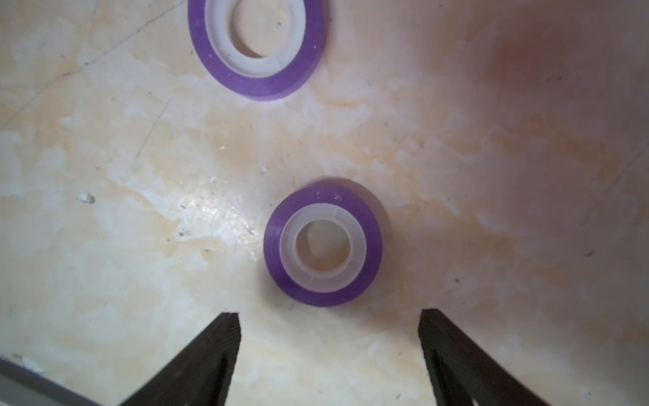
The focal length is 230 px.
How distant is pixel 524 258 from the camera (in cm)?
11.3

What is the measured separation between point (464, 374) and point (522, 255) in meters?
0.073

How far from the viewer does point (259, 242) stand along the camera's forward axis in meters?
0.116

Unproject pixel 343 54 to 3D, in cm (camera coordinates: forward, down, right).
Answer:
(10.1, -6.0, 0.8)

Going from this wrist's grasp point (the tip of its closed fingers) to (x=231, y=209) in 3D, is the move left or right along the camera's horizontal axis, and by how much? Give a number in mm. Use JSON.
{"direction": "left", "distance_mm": 48}

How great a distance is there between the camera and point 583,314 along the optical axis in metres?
0.117

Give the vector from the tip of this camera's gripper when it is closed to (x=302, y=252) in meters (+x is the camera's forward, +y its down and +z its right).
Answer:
(0.020, -0.026, -0.012)

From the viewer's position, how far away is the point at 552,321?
0.388 feet

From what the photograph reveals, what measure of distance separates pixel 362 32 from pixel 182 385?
0.136 metres

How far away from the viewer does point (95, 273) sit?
0.120m

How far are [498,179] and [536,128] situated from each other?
1.04 inches

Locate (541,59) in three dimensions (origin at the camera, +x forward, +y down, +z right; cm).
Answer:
(9.9, -5.7, 9.5)

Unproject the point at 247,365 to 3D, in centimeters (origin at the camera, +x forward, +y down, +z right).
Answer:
(12.6, 8.6, -4.3)

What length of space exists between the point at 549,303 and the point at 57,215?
0.255 meters

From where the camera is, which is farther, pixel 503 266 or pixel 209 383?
pixel 503 266

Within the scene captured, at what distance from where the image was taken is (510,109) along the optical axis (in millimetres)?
103

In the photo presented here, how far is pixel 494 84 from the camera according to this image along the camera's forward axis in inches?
3.99

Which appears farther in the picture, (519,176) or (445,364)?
(519,176)

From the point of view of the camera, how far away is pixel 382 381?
12.6cm

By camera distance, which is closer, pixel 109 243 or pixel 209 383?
pixel 209 383

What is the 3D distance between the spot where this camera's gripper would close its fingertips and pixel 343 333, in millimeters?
33

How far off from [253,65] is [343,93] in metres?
0.042

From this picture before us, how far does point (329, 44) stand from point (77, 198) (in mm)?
142

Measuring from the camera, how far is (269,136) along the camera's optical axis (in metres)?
0.107

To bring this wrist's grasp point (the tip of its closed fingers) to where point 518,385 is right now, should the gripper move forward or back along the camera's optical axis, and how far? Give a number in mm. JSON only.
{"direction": "back", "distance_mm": 35}
